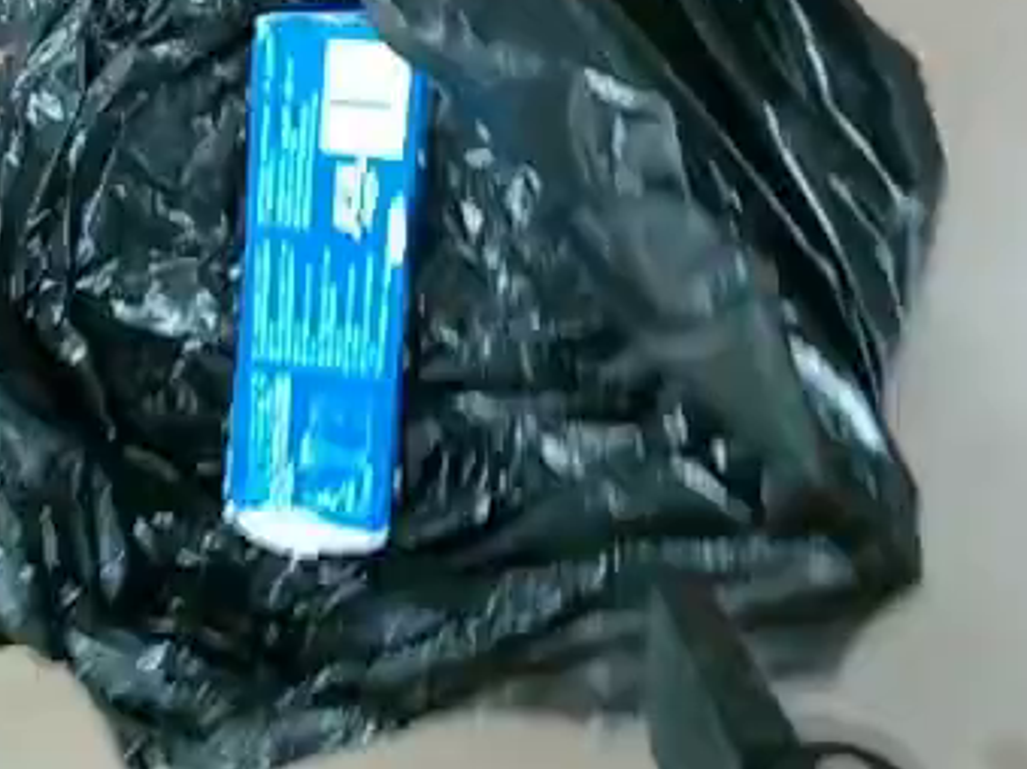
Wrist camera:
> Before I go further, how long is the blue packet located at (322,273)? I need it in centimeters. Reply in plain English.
Measured along its longest side, the blue packet located at (322,273) is about 19.0 centimeters.
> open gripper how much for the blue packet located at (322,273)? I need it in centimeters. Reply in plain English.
To grasp the blue packet located at (322,273), the gripper must open about 5.5 centimeters.
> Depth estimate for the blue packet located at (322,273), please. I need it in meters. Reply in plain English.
In this image, the depth of the blue packet located at (322,273) is roughly 0.381 meters.
